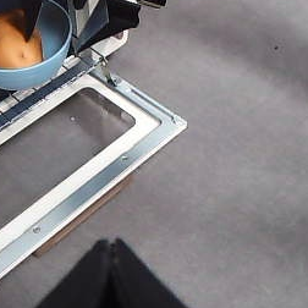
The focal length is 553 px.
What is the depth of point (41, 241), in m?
0.522
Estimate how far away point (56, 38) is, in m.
0.630
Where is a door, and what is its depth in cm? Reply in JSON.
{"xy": [45, 171], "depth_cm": 63.0}
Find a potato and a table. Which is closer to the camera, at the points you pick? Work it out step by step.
Potato: at (10, 39), depth ≈ 58.7 cm
Table: at (285, 72), depth ≈ 71.4 cm
Compare the depths: 58.7 < 71.4
Closer: potato
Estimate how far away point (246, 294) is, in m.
0.534
